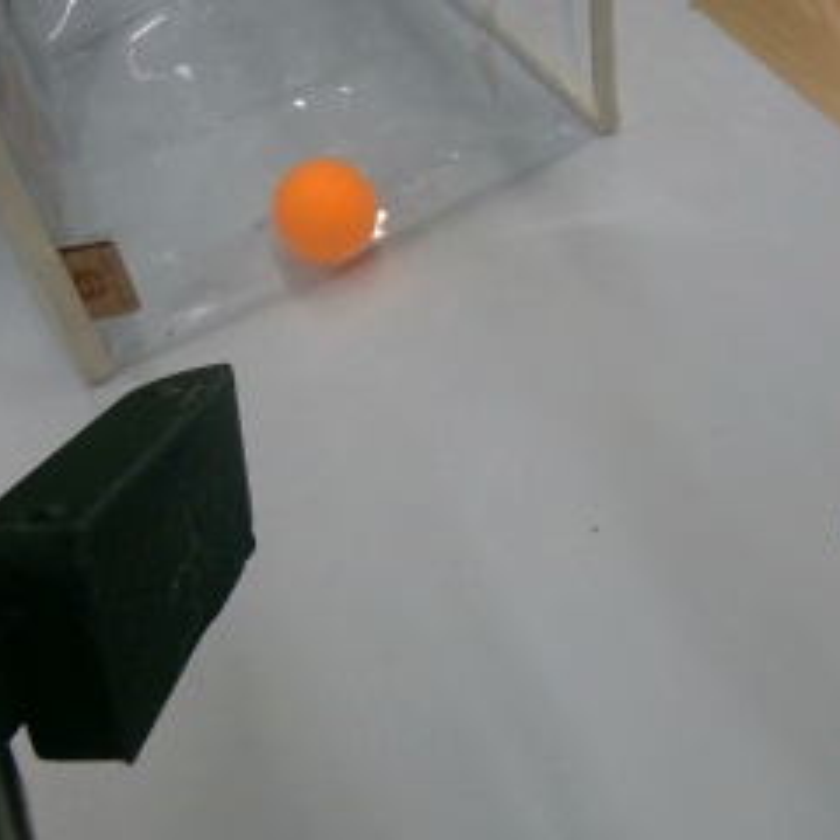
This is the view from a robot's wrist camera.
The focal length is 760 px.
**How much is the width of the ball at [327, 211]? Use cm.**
3.9 centimeters

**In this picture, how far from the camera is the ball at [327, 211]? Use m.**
0.287 meters

